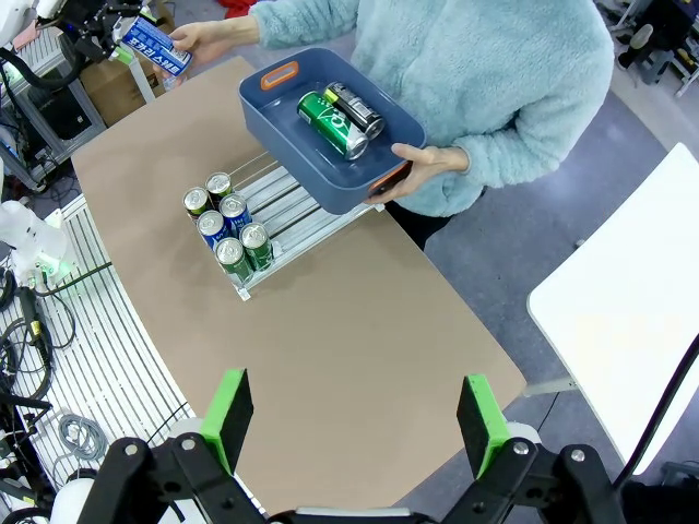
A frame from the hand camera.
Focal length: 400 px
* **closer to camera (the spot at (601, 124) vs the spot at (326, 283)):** The spot at (326, 283)
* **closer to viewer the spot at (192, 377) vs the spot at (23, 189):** The spot at (192, 377)
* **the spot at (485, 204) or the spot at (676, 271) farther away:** The spot at (485, 204)
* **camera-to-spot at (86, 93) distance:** 1.61 metres
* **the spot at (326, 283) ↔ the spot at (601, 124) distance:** 2.60 metres
